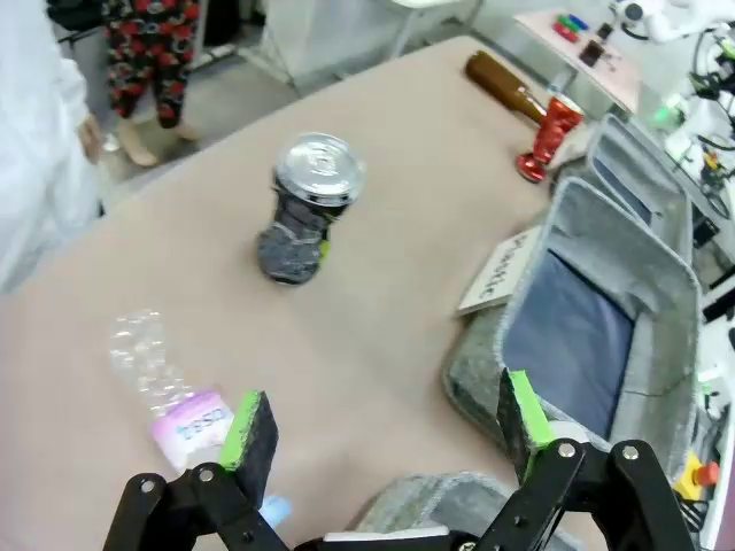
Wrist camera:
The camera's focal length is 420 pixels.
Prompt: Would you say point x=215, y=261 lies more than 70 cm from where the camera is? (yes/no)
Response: No.

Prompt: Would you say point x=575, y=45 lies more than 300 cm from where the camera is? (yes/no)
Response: No.

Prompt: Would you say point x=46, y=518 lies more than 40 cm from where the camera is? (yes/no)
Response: No.

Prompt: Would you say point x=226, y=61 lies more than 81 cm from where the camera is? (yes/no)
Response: Yes.

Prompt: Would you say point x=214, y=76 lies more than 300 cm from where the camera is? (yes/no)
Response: No.

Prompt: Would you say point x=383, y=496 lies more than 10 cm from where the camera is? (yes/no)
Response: Yes.

